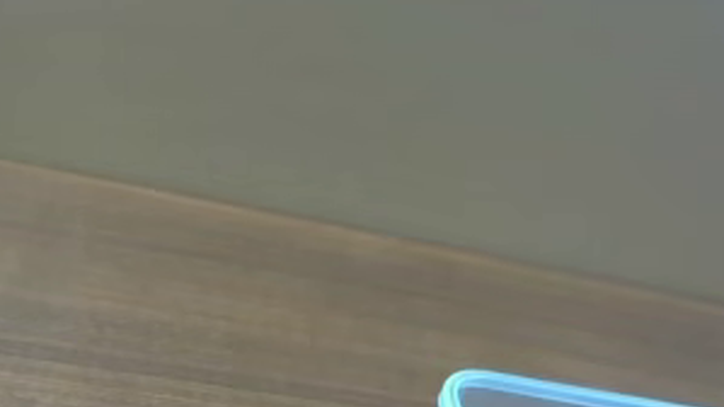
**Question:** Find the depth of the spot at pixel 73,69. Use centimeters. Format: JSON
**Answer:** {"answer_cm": 57}

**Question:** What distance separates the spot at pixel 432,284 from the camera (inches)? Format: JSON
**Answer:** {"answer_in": 23}

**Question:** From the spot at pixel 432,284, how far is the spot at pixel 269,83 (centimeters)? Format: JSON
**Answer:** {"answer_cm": 19}

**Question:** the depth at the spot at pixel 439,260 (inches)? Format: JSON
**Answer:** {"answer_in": 25}

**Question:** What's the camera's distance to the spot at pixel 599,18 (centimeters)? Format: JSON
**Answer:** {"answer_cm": 59}

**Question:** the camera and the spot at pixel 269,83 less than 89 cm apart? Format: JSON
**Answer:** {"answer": true}

